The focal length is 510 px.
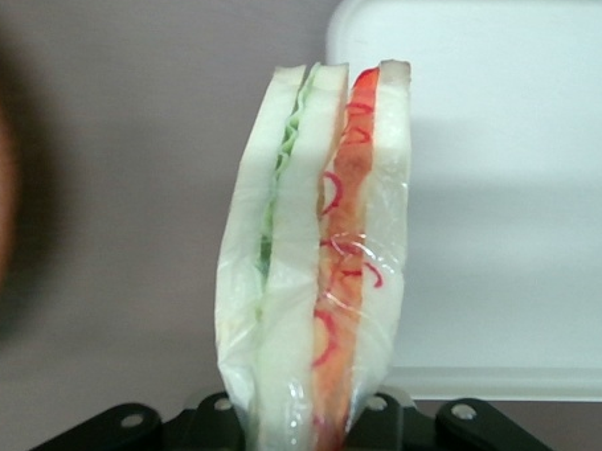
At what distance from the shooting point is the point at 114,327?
0.366 meters

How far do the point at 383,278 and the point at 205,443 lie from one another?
53 millimetres

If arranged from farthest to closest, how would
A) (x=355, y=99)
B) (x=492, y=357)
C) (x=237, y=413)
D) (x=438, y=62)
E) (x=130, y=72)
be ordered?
(x=492, y=357) > (x=130, y=72) > (x=438, y=62) > (x=355, y=99) > (x=237, y=413)

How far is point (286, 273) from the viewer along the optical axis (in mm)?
124

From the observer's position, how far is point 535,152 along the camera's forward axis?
30.8 centimetres

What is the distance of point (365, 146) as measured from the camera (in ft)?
0.476

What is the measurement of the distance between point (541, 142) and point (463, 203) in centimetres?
6.1

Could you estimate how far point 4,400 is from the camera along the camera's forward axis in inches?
15.28

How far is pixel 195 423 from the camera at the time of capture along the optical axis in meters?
0.114

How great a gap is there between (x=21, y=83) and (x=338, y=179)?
277 millimetres

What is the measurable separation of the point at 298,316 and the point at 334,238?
2.2cm

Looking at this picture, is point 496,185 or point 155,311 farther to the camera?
point 155,311

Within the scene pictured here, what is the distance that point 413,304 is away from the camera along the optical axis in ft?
1.115

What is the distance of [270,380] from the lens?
113 mm

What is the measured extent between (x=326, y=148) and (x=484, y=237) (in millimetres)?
213

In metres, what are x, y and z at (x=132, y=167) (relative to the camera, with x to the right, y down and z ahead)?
(-0.107, -0.038, 0.337)

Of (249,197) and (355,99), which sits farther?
(355,99)

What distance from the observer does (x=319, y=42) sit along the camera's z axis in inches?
12.09

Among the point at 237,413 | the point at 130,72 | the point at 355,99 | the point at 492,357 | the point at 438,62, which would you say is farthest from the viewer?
the point at 492,357

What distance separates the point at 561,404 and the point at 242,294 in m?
0.315

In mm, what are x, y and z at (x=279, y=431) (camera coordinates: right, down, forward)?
(-4, 43, 110)

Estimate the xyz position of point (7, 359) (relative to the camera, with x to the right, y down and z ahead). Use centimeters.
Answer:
(-20.4, 9.2, 37.9)

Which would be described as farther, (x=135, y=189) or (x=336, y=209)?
(x=135, y=189)
